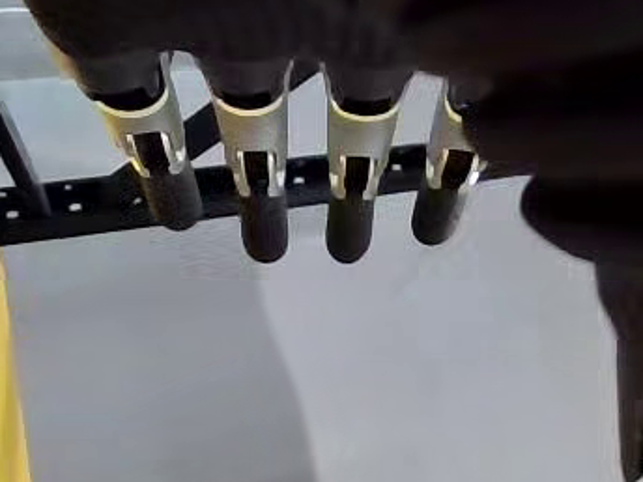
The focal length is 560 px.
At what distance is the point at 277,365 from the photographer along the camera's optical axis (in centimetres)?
80.4

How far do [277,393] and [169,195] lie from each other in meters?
0.637

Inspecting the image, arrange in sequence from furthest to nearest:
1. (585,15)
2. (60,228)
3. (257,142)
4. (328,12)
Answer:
(60,228) > (257,142) > (328,12) > (585,15)

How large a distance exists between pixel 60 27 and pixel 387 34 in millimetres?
44

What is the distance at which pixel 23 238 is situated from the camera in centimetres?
56.2

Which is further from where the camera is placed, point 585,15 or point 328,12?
point 328,12

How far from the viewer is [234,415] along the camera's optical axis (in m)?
0.755

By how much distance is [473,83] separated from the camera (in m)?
0.067

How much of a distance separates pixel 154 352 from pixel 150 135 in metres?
0.678

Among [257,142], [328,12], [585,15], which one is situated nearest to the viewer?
[585,15]

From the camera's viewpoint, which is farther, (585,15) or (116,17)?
(116,17)

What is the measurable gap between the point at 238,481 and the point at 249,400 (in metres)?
0.109

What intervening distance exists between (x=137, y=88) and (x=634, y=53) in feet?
0.295

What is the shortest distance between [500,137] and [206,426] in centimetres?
74.1

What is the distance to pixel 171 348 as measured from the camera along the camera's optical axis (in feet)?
2.589

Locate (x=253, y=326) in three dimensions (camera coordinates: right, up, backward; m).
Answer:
(-0.101, -0.127, -0.831)

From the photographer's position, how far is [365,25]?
0.242 ft

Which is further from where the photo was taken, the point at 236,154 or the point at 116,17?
the point at 236,154

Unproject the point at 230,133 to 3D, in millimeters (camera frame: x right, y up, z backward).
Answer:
(-21, 24, -140)

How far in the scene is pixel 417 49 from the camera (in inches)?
2.70

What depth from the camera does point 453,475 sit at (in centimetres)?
76.0

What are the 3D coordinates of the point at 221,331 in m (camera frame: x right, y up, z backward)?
(-0.145, -0.133, -0.818)

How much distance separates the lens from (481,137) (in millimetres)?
69
